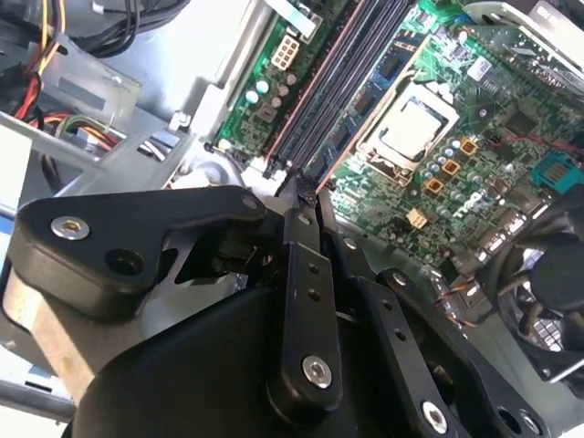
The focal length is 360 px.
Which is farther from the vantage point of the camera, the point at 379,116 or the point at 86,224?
the point at 379,116

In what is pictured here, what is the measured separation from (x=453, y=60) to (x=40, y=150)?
24.9 centimetres

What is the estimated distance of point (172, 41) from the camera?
24.9 cm

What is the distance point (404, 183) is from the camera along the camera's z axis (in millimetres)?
283

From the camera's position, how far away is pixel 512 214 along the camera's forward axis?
29.8 centimetres

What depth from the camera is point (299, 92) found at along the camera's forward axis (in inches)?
9.70

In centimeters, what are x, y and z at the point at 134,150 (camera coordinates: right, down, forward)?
(-9.4, -4.1, 21.6)

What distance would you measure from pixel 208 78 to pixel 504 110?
215mm

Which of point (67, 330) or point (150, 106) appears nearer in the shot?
point (67, 330)

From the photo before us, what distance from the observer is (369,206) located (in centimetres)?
29.7

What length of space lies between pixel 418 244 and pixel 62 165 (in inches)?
10.61

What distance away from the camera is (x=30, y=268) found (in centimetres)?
6.5

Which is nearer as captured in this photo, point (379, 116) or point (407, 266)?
point (379, 116)

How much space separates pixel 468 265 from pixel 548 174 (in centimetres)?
9.0

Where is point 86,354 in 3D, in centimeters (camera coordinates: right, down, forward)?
(-3.5, 2.3, 6.1)

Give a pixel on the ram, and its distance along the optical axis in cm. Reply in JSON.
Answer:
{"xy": [364, 102], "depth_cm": 15.6}

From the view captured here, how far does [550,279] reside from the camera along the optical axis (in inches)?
8.61

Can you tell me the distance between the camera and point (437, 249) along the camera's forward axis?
1.050 ft
